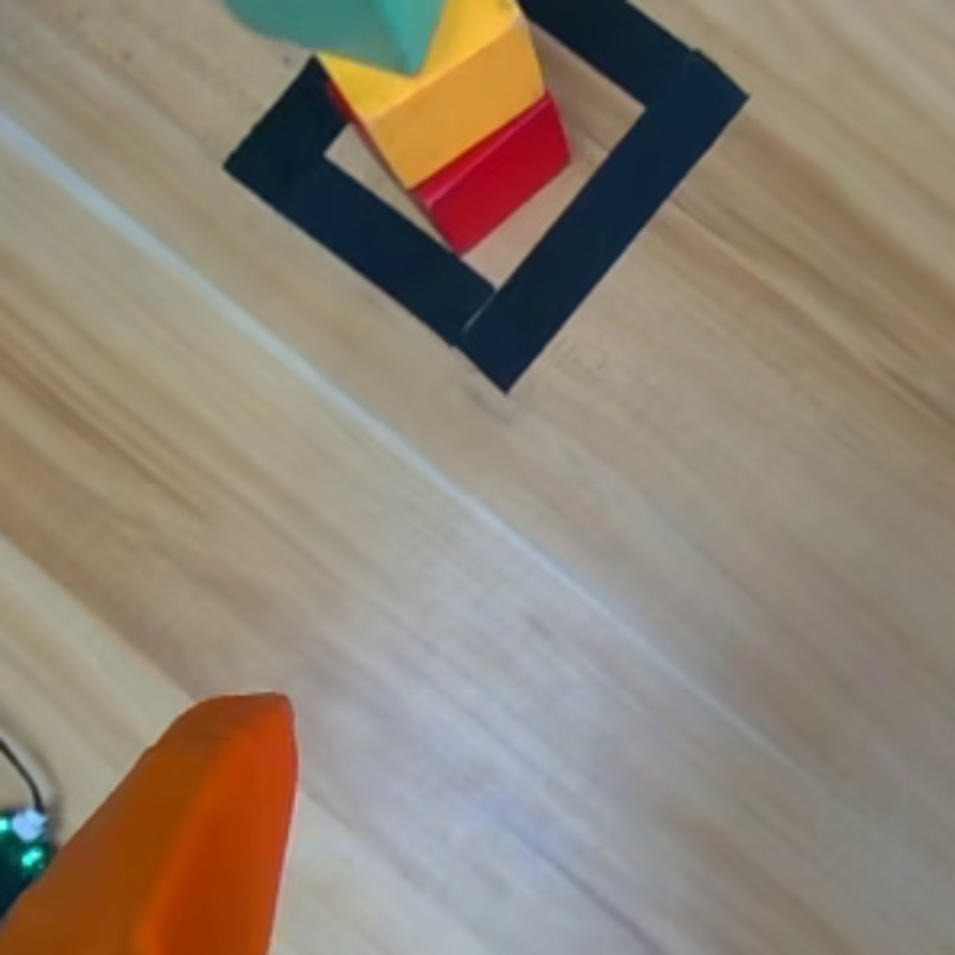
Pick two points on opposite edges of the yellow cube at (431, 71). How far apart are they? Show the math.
Physical size ≈ 4.0 cm
Edge pixels: (359, 123), (519, 10)
Size in pixels = sqrt((519 - 359)^2 + (123 - 10)^2) = 196 px
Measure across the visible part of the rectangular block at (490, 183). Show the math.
Physical size ≈ 4.1 cm
Edge pixels: (434, 224), (565, 132)
Size in pixels = sqrt((565 - 434)^2 + (224 - 132)^2) = 160 px
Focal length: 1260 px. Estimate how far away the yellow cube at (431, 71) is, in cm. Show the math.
Depth = focal length * physical size / size in pixels = 1260 * 4.0 / 196 = 25.7 cm
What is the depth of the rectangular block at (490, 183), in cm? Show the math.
Depth = focal length * physical size / size in pixels = 1260 * 4.1 / 160 = 32.3 cm
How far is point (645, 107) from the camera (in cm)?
33.5
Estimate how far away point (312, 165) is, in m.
0.342
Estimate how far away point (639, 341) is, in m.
0.336
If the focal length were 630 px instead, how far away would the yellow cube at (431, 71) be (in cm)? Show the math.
Depth = focal length * physical size / size in pixels = 630 * 4.0 / 196 = 12.9 cm
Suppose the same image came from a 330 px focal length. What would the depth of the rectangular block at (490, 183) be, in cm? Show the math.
Depth = focal length * physical size / size in pixels = 330 * 4.1 / 160 = 8.5 cm
